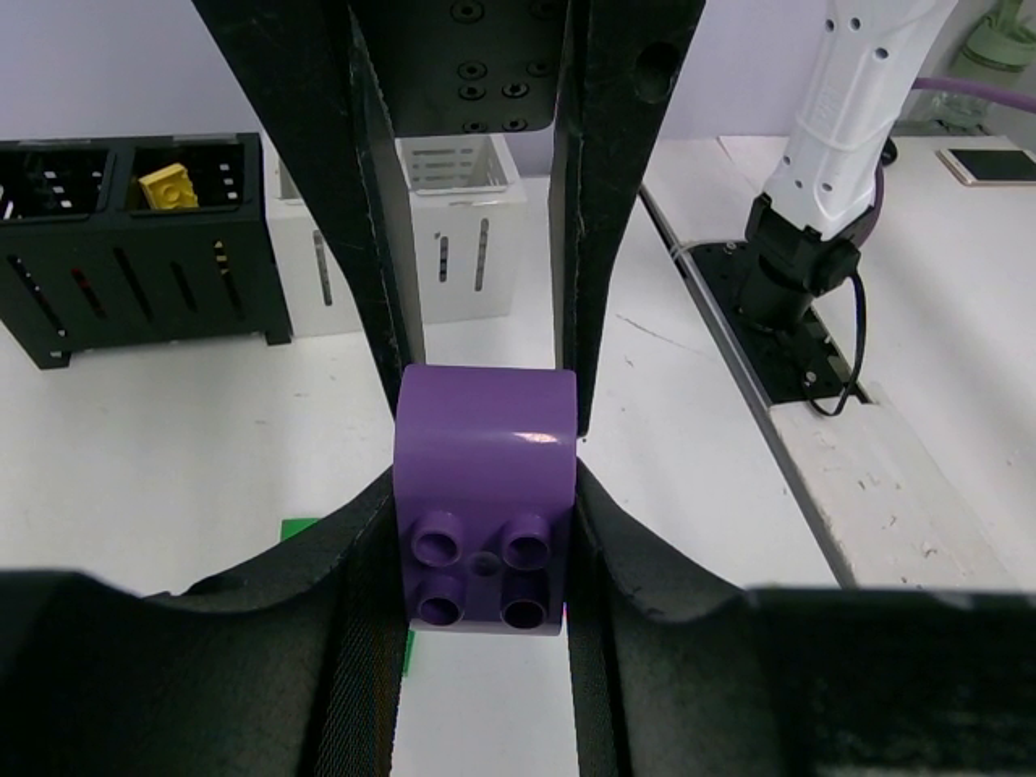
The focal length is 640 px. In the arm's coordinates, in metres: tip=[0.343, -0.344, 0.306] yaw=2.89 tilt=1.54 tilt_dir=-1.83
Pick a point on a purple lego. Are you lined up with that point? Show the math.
Purple lego: at (486, 470)
Where the gripper would land if lowered straight down: (490, 467)
Offset right in the picture ≈ -0.002 m
Offset up in the picture ≈ -0.021 m
Picture right, in the arm's axes = (cos(yaw), sin(yaw)) = (cos(2.89), sin(2.89)) = (-0.969, 0.249)
Picture up, in the arm's axes = (-sin(yaw), cos(yaw)) = (-0.249, -0.969)
Move = offset right · picture right + offset up · picture up = -0.002 · (-0.969, 0.249) + (-0.021) · (-0.249, -0.969) = (0.007, 0.020) m
New position = tip + move = (0.343, -0.344) + (0.007, 0.020) = (0.350, -0.324) m
Length of the move = √(0.007² + 0.020²) = 0.021 m
Lined up (within 0.02 m)? 0.021 ≥ 0.02, so no
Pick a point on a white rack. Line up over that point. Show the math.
White rack: at (463, 209)
Where the gripper would land if lowered straight down: (490, 467)
Offset right in the picture ≈ -0.023 m
Offset up in the picture ≈ 0.315 m
Picture right, in the arm's axes = (cos(yaw), sin(yaw)) = (cos(2.89), sin(2.89)) = (-0.969, 0.249)
Picture up, in the arm's axes = (-sin(yaw), cos(yaw)) = (-0.249, -0.969)
Move = offset right · picture right + offset up · picture up = -0.023 · (-0.969, 0.249) + 0.315 · (-0.249, -0.969) = (-0.056, -0.311) m
New position = tip + move = (0.343, -0.344) + (-0.056, -0.311) = (0.287, -0.655) m
Length of the move = √((-0.056)² + (-0.311)²) = 0.316 m
Lined up to begin with (within 0.02 m)? 0.316 ≥ 0.02, so no
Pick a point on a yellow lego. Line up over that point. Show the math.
Yellow lego: at (167, 186)
Where the gripper would land if lowered straight down: (490, 467)
Offset right in the picture ≈ -0.242 m
Offset up in the picture ≈ 0.323 m
Picture right, in the arm's axes = (cos(yaw), sin(yaw)) = (cos(2.89), sin(2.89)) = (-0.969, 0.249)
Picture up, in the arm's axes = (-sin(yaw), cos(yaw)) = (-0.249, -0.969)
Move = offset right · picture right + offset up · picture up = -0.242 · (-0.969, 0.249) + 0.323 · (-0.249, -0.969) = (0.154, -0.373) m
New position = tip + move = (0.343, -0.344) + (0.154, -0.373) = (0.497, -0.717) m
Length of the move = √(0.154² + (-0.373)²) = 0.404 m
Lined up to begin with (within 0.02 m)? 0.404 ≥ 0.02, so no
